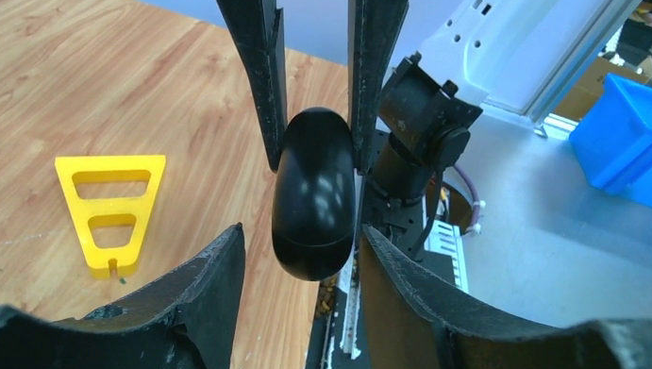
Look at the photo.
(1) For the surface at (355, 129) and the surface at (646, 47), which is farther from the camera?
Solution: The surface at (646, 47)
(2) Of the surface at (564, 25) and the surface at (231, 209), which sits deeper in the scene?
Solution: The surface at (564, 25)
(3) Pick the farther one: the surface at (466, 236) or the surface at (298, 31).
Solution: The surface at (298, 31)
(4) If I'm looking through this camera, how far away is the surface at (359, 73)?
Solution: 13 cm
(5) how far the surface at (231, 209) from the surface at (298, 31)
Solution: 40 cm
(6) Next, the distance between the surface at (359, 73) and the surface at (466, 236).
Solution: 37 cm
